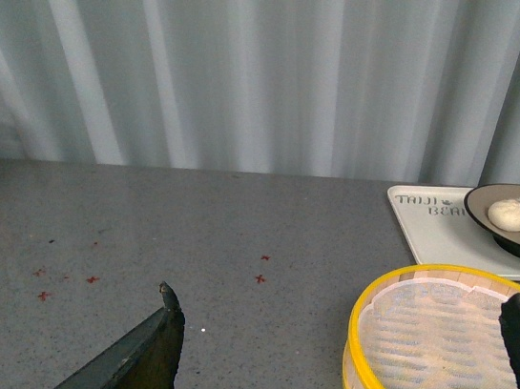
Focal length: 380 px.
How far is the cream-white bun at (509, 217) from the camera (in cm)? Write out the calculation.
Physical size ≈ 5.1 cm
Endpoints: (509, 199), (509, 231)
Size in the image = 231 − 199 = 32 px
Depth = focal length × physical size / size in the image = 380 × 5.1 / 32 = 60.6 cm
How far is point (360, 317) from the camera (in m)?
0.361
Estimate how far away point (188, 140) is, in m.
0.753
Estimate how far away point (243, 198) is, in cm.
69.2
